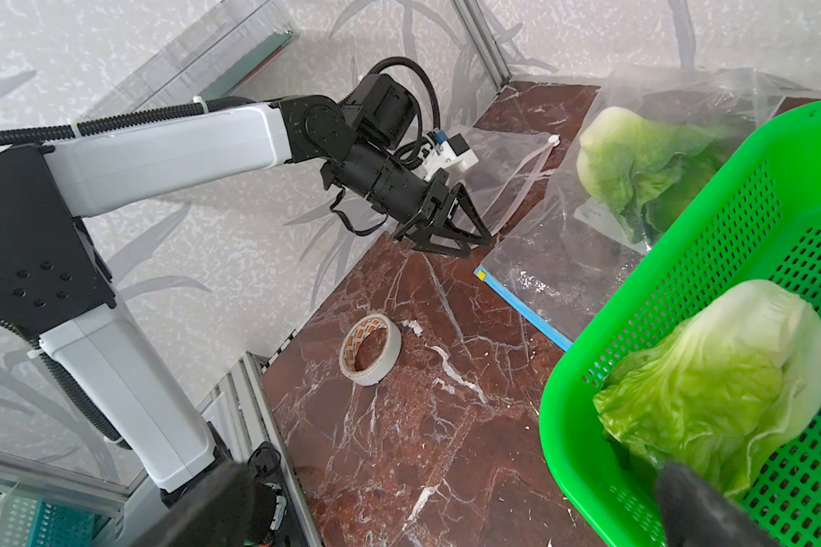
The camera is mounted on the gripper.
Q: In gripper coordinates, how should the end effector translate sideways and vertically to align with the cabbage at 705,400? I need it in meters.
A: Right 0.158 meters; down 0.110 meters.
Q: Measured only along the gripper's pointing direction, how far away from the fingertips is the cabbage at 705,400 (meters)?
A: 0.130 meters.
